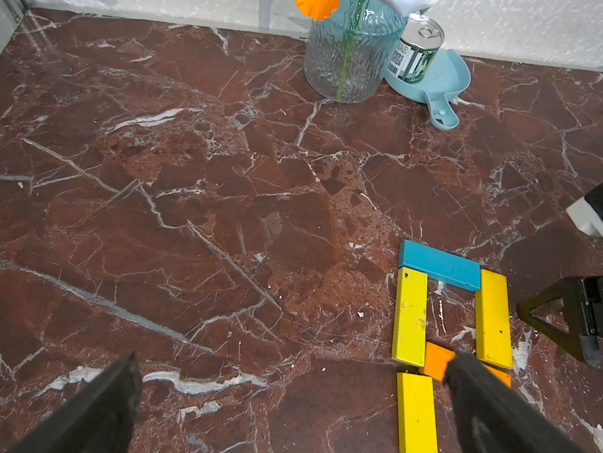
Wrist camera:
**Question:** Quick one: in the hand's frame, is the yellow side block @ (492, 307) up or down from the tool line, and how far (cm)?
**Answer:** 16.5 centimetres down

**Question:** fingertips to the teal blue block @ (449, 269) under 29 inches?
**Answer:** yep

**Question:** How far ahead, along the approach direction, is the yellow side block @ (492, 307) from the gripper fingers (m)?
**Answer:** about 0.186 metres

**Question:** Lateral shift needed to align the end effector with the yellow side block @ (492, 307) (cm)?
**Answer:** 21.8 centimetres right

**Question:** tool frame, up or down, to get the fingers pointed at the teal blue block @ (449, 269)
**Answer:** down

